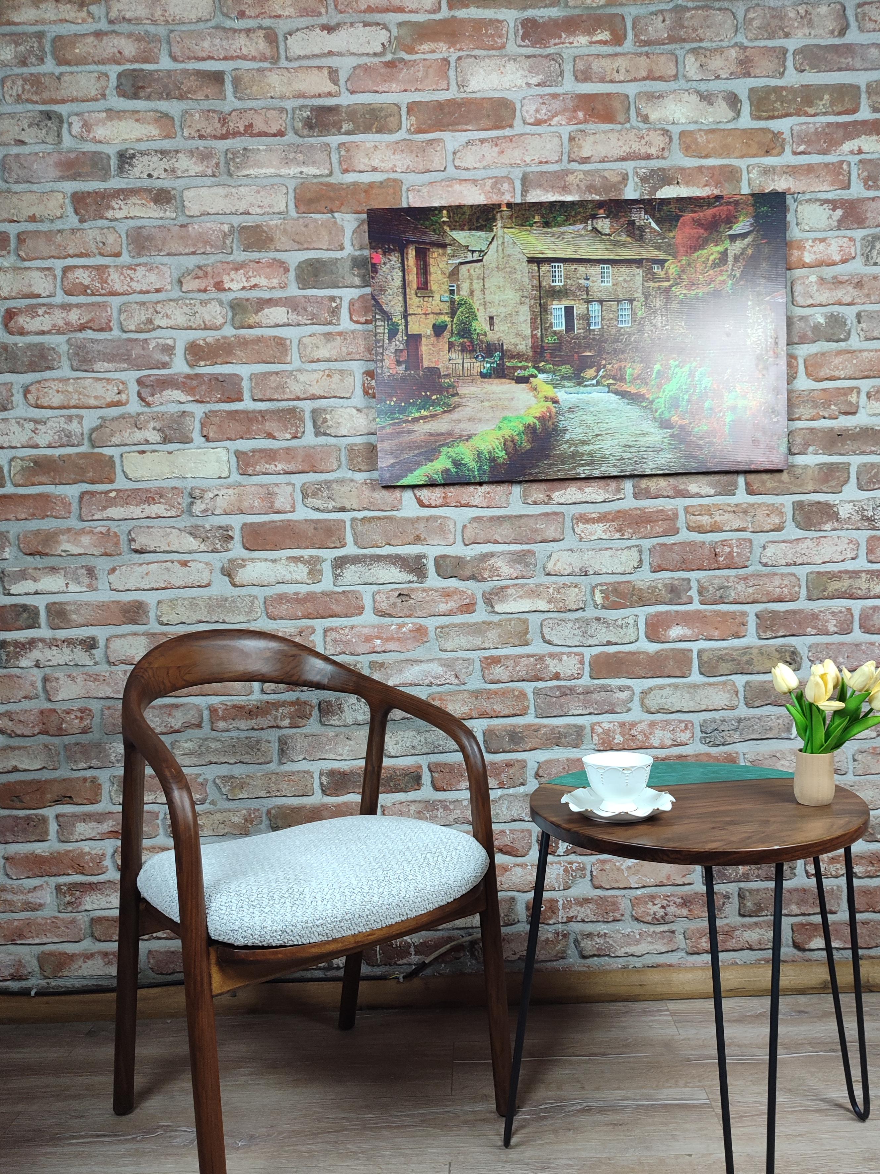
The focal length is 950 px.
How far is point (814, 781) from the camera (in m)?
1.430
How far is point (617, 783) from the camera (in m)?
1.376
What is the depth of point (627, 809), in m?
1.384
